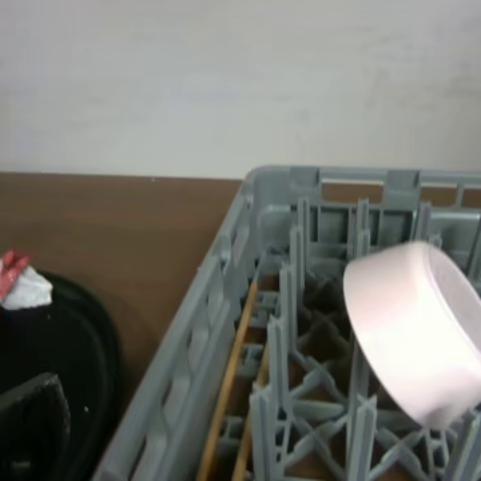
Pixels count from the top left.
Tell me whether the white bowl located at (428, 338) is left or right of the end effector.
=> right
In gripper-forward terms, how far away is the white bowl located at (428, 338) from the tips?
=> 0.118 m
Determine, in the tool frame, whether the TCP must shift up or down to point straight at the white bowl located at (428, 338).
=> down
